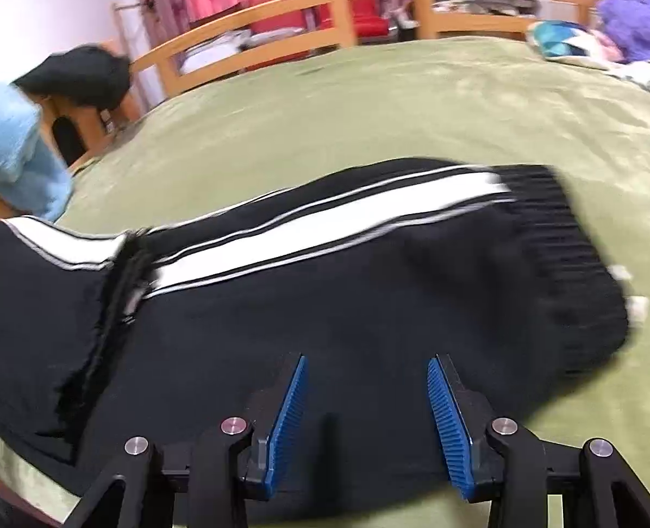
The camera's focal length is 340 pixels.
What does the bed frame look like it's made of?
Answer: Light-coloured wood
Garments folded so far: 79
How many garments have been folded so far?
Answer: So far, 79 garments have been folded.
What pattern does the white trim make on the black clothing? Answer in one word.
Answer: Stripes
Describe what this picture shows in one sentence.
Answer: A two-fingered gripper is held over a black garment with white trim that lies folded on a green-covered bed with a wooden frame.
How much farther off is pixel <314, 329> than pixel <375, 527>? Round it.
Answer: 8 centimeters
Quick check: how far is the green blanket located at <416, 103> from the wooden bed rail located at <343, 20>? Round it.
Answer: 67 centimeters
